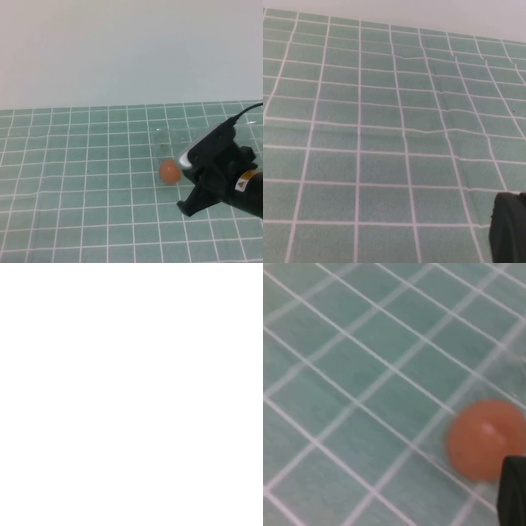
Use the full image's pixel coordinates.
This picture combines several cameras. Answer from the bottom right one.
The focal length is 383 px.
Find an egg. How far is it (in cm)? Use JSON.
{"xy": [487, 438], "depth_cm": 22.7}
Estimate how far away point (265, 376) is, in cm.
26.0
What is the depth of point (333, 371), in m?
0.270
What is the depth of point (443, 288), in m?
0.330
